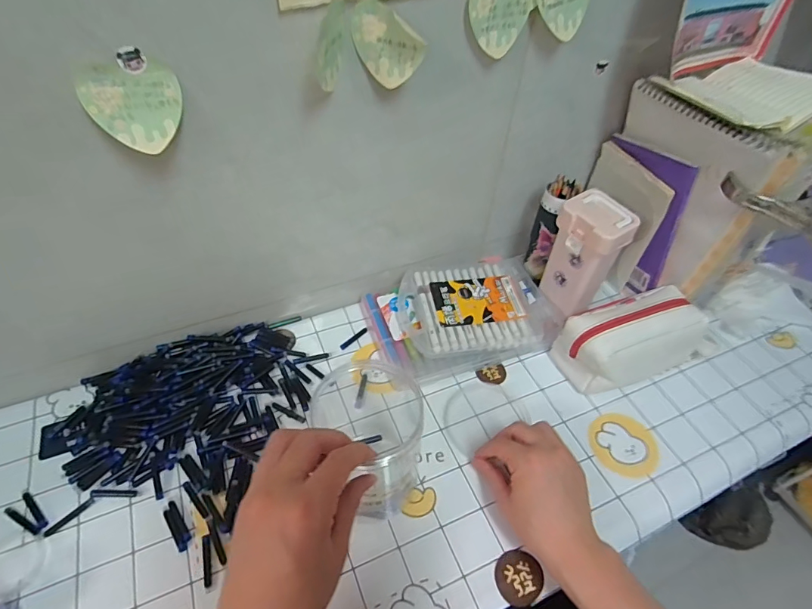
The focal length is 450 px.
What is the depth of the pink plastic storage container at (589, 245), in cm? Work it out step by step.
Opposite edges: (613, 199), (547, 299)
Actual size ~ 16.2 cm
Size in pixels = sqrt((613 - 547)**2 + (299 - 199)**2) = 120 px
Depth = focal length * actual size / size in pixels = 450 * 16.2 / 120 = 60.8 cm
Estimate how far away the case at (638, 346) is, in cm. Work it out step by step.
Opposite edges: (557, 367), (704, 312)
Actual size ~ 20.6 cm
Size in pixels = sqrt((704 - 557)**2 + (367 - 312)**2) = 157 px
Depth = focal length * actual size / size in pixels = 450 * 20.6 / 157 = 59.0 cm
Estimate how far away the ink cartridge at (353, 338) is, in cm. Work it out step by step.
Opposite edges: (340, 349), (367, 328)
Actual size ~ 4.7 cm
Size in pixels = sqrt((367 - 340)**2 + (349 - 328)**2) = 34 px
Depth = focal length * actual size / size in pixels = 450 * 4.7 / 34 = 62.2 cm
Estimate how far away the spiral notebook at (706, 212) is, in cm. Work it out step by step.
Opposite edges: (628, 101), (811, 180)
Actual size ~ 26.7 cm
Size in pixels = sqrt((811 - 628)**2 + (180 - 101)**2) = 199 px
Depth = focal length * actual size / size in pixels = 450 * 26.7 / 199 = 60.4 cm
